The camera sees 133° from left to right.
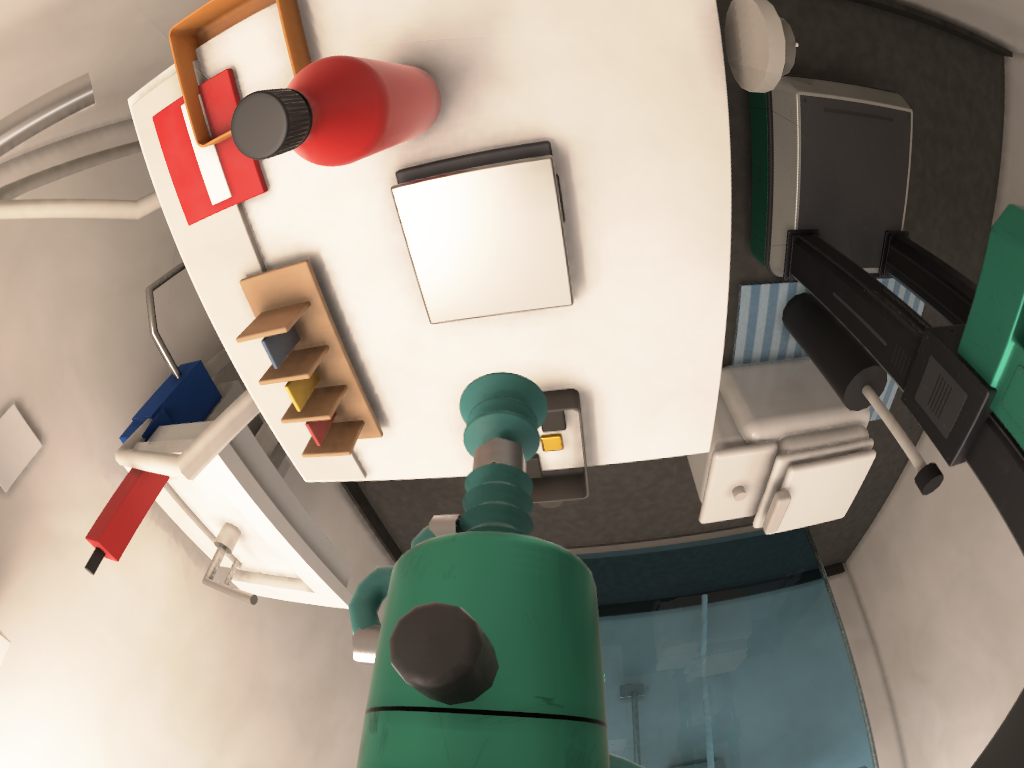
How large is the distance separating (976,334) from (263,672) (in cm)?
201.8

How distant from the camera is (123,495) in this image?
0.59 m

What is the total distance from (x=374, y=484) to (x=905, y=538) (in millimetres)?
2956

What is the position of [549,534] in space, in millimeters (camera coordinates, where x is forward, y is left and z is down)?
(2143, -190, 761)

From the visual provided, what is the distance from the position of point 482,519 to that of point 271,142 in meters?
0.17

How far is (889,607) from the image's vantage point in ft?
5.79

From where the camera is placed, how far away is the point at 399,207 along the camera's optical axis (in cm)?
35.2

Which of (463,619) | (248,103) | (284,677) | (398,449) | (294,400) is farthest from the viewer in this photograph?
(284,677)

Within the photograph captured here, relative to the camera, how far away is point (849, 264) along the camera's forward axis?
0.76 metres

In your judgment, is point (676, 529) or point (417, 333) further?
point (676, 529)

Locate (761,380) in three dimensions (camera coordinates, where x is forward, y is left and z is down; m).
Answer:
(1.333, -0.844, -0.012)

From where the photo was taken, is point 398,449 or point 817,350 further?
point 817,350

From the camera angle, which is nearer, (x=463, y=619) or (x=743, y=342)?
(x=463, y=619)

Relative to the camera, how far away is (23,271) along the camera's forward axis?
52.9 cm

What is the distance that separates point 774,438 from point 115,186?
2.06 metres

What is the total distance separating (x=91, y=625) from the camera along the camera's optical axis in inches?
23.35

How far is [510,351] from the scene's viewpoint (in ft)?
1.56

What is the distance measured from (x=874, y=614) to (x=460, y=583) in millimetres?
3345

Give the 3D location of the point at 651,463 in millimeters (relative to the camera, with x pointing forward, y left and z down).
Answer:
(1795, -593, 338)

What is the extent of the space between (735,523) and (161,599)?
2.46 m

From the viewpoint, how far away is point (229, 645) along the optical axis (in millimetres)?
1038

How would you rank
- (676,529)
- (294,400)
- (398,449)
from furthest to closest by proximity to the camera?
(676,529) → (398,449) → (294,400)

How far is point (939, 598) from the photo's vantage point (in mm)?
1326
